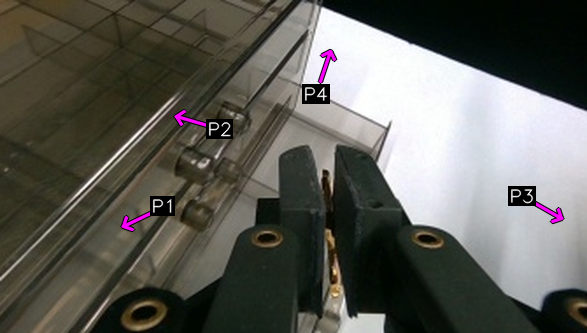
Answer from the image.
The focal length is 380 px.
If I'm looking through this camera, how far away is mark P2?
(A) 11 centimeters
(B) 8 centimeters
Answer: A
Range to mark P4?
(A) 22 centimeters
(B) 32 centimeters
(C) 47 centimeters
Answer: B
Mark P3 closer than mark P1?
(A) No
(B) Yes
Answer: A
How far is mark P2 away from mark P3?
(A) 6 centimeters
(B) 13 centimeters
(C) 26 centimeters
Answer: C
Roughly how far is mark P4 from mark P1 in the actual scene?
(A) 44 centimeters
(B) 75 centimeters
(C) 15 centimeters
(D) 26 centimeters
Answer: D
